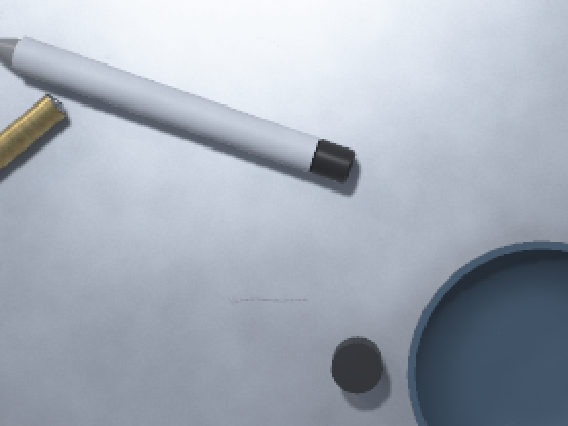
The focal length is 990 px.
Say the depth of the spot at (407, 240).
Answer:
0.387 m.
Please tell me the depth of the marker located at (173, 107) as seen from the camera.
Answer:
0.379 m.
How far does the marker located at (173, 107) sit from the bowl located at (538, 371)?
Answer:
0.174 m.
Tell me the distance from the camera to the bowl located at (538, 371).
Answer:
0.380 m.
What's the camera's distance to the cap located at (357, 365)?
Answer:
0.372 m.
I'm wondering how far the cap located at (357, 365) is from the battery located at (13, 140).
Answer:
0.155 m.
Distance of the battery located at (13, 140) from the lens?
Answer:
0.388 m.
